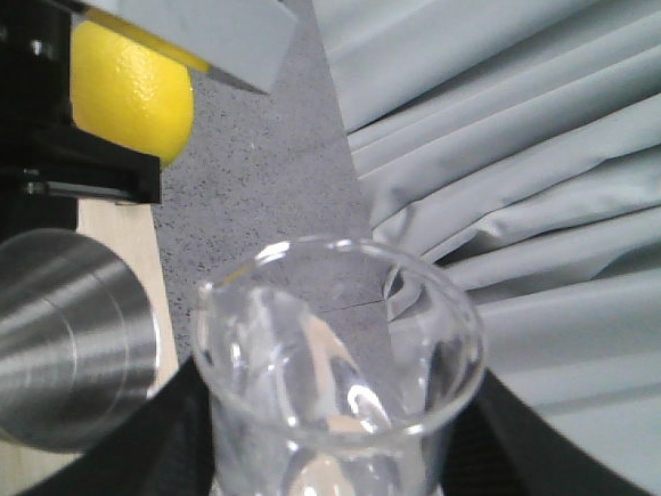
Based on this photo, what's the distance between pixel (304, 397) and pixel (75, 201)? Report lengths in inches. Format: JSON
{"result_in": 3.6}
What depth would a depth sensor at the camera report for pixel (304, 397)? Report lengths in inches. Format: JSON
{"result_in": 4.9}
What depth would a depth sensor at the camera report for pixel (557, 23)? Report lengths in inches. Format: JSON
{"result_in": 22.3}
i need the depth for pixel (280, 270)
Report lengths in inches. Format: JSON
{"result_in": 4.5}
